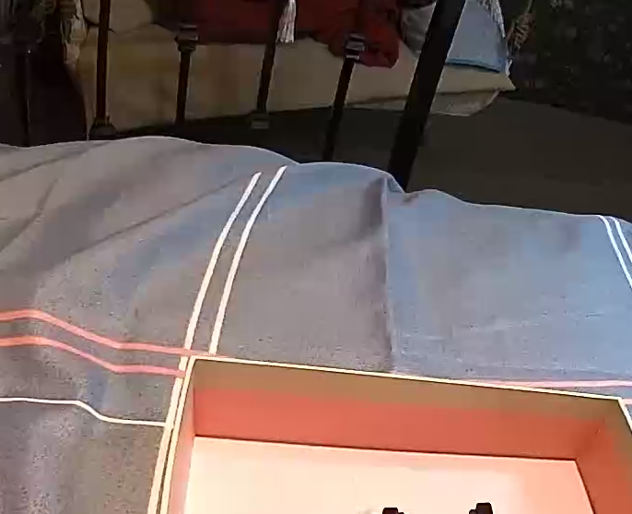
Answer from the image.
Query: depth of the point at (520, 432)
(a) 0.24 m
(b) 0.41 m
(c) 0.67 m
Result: (a) 0.24 m
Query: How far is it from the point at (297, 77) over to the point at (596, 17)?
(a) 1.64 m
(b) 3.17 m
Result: (a) 1.64 m
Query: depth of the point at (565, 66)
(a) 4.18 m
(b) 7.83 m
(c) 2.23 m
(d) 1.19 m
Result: (c) 2.23 m
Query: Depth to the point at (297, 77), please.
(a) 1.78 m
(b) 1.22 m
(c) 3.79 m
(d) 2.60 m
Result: (b) 1.22 m
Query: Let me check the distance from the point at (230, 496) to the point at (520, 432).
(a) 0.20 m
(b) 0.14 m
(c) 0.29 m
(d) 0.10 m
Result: (b) 0.14 m
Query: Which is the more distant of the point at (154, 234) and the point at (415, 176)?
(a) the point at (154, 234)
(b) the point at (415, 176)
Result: (b) the point at (415, 176)
